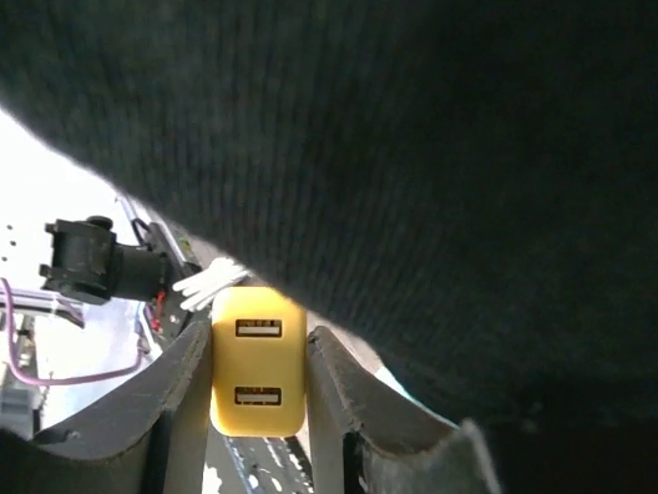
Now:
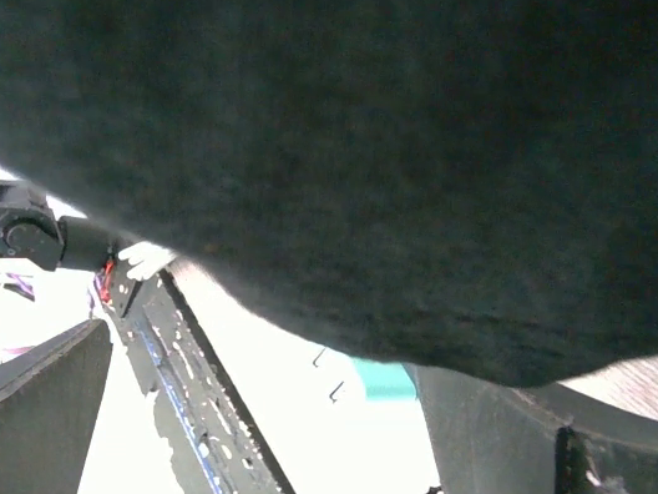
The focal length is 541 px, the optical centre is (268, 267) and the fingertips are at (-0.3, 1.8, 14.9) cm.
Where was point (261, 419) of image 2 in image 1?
[307, 453]
